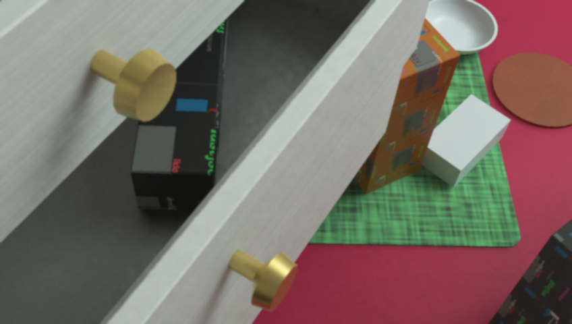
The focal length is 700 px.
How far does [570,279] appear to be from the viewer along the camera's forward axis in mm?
452

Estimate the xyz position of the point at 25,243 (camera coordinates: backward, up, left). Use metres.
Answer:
(-0.376, -0.043, 0.139)

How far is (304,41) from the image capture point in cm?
47.5

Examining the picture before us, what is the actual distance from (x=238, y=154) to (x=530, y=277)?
0.225 meters

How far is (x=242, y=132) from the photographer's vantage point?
1.401 feet

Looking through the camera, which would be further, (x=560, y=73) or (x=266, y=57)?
(x=560, y=73)

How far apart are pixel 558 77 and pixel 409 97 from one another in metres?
0.276

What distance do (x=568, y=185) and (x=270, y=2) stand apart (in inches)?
13.97

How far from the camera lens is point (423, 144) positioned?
0.630m

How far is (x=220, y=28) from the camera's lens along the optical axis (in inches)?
16.80

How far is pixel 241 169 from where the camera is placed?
310 millimetres

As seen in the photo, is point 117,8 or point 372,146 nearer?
point 117,8

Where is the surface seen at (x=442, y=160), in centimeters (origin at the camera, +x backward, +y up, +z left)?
(-64.5, 0.2, -14.4)

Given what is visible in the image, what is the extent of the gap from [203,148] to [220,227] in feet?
0.291

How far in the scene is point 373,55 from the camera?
38.4 cm

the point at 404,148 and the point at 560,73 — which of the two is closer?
the point at 404,148

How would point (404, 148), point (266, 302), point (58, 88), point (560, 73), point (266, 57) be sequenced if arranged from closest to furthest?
point (58, 88) < point (266, 302) < point (266, 57) < point (404, 148) < point (560, 73)

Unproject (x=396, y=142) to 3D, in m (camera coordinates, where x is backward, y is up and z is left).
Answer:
(-0.599, 0.017, -0.094)

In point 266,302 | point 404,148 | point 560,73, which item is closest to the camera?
point 266,302

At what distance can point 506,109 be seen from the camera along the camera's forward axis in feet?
2.361

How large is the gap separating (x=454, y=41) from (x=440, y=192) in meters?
0.199

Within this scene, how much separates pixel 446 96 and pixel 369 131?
250 mm

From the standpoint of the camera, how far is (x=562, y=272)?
0.455 meters
